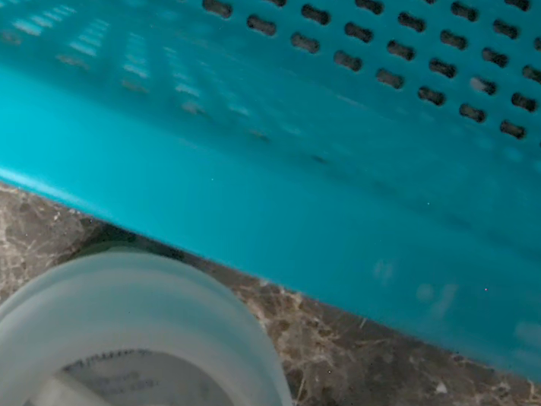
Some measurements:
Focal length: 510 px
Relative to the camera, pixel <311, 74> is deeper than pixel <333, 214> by 10.4 centimetres.
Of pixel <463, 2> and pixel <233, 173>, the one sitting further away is pixel <463, 2>.
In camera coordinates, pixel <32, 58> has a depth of 5.8 centimetres.
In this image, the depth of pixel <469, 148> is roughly 19.2 centimetres.
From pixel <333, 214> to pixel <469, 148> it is 13.6 centimetres.
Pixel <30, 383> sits 8.6 centimetres from the camera.
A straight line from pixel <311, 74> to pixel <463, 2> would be 5.4 centimetres long.
